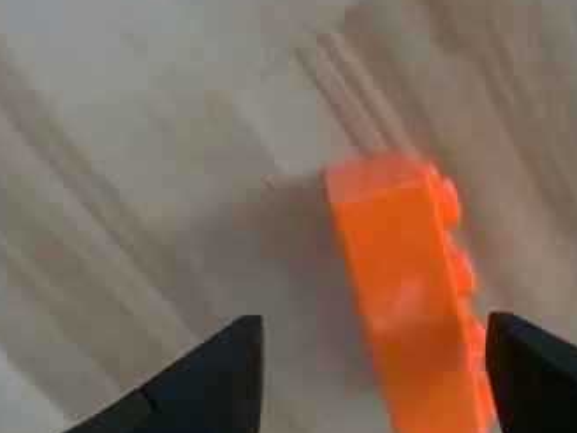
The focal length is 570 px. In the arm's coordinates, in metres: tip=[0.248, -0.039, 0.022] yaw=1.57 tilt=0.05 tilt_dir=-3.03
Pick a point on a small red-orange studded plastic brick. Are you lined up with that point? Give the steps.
Small red-orange studded plastic brick: pixel (396, 208)
Going straight down, the gripper lands at: (382, 332)
Gap right in the picture ~ 0.002 m
Gap up in the picture ~ 0.025 m
Picture right, in the arm's axes = (cos(yaw), sin(yaw)) = (cos(1.57), sin(1.57)) = (0.001, 1.000)
Picture up, in the arm's axes = (-sin(yaw), cos(yaw)) = (-1.000, 0.001)
Move = gap right * picture right + gap up * picture up = 0.002 * (0.001, 1.000) + 0.025 * (-1.000, 0.001) = (-0.025, 0.002) m
New position = tip + move = (0.248, -0.039) + (-0.025, 0.002) = (0.223, -0.037) m
Distance to move = sqrt((-0.025)**2 + 0.002**2) = 0.025 m
Lined up (within 0.02 m)? 0.025 >= 0.02, so no
